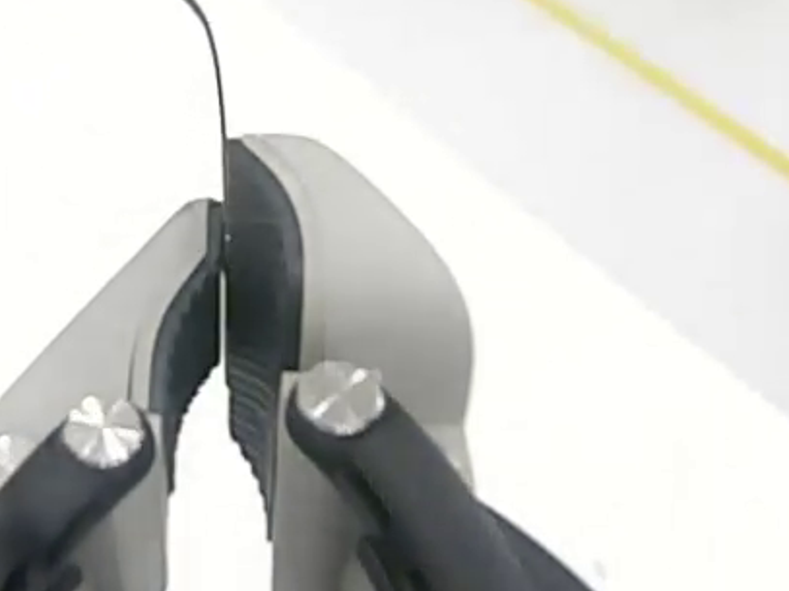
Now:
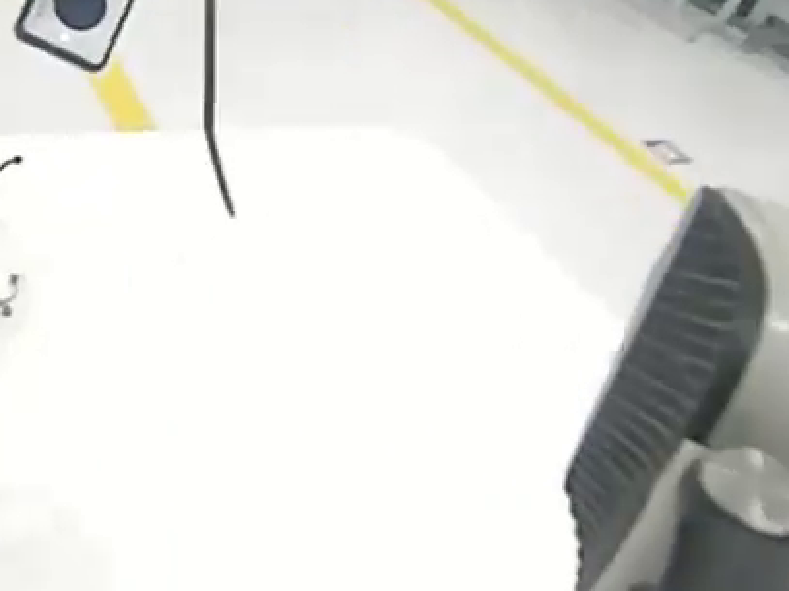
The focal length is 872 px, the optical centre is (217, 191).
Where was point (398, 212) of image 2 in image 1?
[166, 27]
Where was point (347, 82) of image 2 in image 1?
out of view
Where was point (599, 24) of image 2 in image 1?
out of view
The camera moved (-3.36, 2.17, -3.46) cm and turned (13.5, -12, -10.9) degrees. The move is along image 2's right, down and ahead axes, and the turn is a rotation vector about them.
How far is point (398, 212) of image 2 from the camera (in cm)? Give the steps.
In image 1: (166, 27)
Lens distortion: small
With the camera's turn undone = (166, 27) rotated by (-13.5, 12, 10.9) degrees = (361, 244)
Disparity in x = 361 - 398 = -37 px
Pixels from centre = 361 - 217 = 144 px
Depth = (focal length * move right - pixels from centre * move ahead) / disparity = (872 * (-3.36) - 144 * (-3.46)) / (-37) = (-2929.92 - (-498.24)) / (-37) = -2431.68 / (-37) = 65.7 cm
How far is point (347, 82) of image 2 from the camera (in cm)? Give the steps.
In image 1: out of view, so can't triangulate
Depth ≈ 245.0 cm
